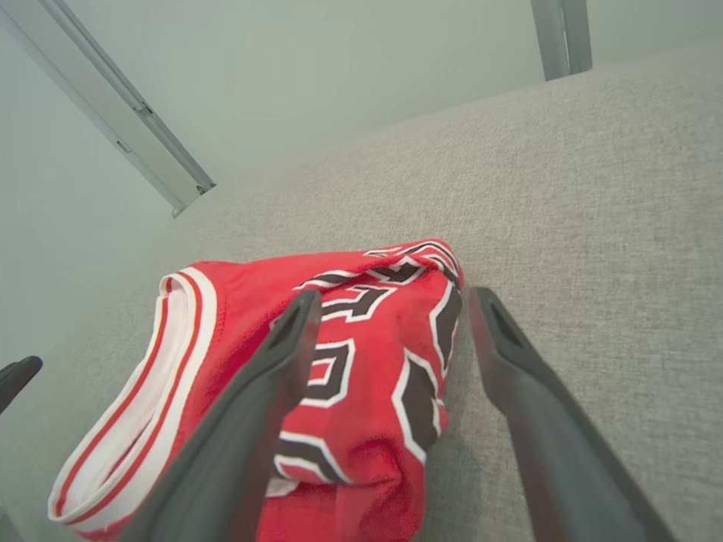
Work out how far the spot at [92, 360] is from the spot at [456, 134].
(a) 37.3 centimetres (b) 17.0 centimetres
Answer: (a)
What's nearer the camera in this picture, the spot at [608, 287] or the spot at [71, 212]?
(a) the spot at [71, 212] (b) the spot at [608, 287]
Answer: (b)
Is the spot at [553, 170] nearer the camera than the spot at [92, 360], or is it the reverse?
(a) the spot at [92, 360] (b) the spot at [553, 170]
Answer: (b)
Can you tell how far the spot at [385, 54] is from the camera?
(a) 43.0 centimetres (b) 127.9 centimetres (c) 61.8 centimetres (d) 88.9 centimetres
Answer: (c)
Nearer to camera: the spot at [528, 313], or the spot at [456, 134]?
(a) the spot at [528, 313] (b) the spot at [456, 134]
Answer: (a)
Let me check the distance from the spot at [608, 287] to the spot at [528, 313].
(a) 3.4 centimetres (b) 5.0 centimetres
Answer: (a)
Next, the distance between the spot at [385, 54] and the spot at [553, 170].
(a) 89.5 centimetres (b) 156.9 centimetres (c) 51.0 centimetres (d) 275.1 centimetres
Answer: (c)
